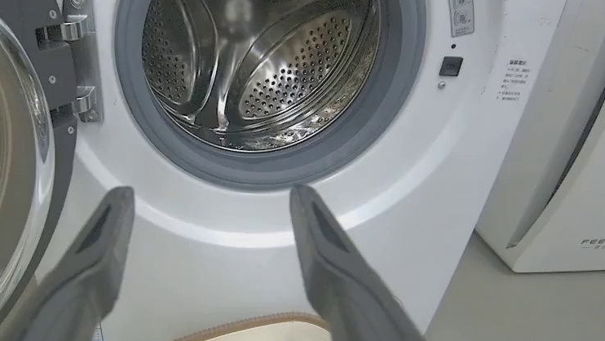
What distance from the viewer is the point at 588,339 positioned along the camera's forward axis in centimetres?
81.7

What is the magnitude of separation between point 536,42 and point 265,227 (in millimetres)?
379

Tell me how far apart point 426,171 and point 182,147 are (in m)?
0.310

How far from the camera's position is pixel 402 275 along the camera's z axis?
62.6 cm

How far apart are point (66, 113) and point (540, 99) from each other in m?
0.864

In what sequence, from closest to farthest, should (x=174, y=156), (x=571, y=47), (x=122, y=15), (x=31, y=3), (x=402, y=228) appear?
(x=31, y=3), (x=122, y=15), (x=174, y=156), (x=402, y=228), (x=571, y=47)

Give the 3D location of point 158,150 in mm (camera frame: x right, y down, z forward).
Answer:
(-176, -24, 467)

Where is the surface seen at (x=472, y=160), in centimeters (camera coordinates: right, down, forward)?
(20.8, -1.2, 54.5)

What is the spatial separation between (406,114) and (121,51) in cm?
34.3

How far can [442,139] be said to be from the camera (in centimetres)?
53.7

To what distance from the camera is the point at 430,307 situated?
0.676 m

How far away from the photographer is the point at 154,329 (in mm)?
585

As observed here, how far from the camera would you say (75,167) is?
0.428 metres

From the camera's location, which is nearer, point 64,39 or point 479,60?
point 64,39

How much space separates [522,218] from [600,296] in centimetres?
22.6

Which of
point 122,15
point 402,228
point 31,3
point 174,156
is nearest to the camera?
point 31,3

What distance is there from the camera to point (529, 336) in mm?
806

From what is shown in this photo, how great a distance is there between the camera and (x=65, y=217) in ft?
1.465

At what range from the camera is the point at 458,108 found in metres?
0.523

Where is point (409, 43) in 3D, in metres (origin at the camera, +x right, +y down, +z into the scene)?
(0.115, -0.139, 0.468)

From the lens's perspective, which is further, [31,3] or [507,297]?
[507,297]

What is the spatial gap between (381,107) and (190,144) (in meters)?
0.236

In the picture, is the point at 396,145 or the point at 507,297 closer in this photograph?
the point at 396,145
